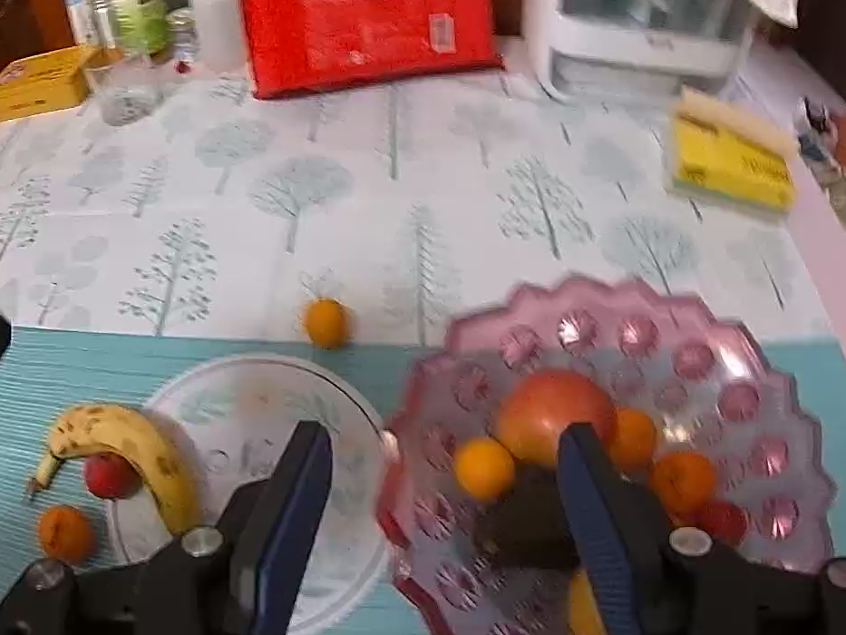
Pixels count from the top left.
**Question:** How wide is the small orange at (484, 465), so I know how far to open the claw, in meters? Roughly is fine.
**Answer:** 0.03

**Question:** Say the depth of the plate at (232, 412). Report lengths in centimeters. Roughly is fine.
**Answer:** 36

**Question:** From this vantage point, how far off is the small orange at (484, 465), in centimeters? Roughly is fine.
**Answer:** 29

